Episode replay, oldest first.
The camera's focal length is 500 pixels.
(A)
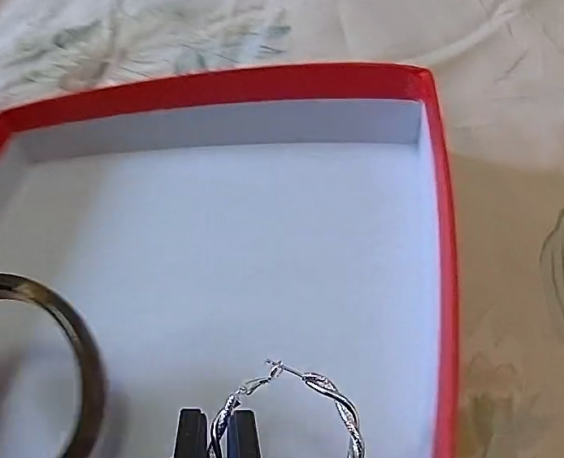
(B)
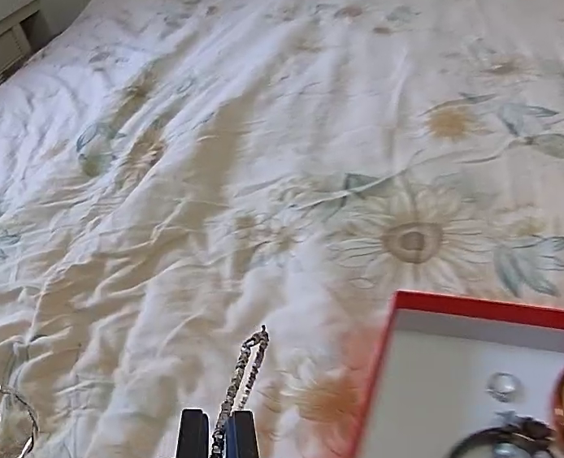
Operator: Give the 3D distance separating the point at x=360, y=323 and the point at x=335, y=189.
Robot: 16.0 cm.
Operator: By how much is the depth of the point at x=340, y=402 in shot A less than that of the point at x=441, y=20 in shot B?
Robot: 64.7 cm.
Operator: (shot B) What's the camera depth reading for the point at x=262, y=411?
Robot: 31.2 cm.
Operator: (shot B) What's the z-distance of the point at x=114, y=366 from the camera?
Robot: 36.6 cm.
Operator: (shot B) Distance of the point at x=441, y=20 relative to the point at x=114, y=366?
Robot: 75.8 cm.
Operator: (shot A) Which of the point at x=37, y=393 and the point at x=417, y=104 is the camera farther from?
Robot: The point at x=417, y=104.
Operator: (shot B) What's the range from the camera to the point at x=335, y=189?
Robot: 46.6 cm.
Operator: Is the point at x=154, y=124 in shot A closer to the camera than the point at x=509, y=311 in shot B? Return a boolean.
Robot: True
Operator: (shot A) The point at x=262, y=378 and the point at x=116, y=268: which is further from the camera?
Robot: The point at x=116, y=268.
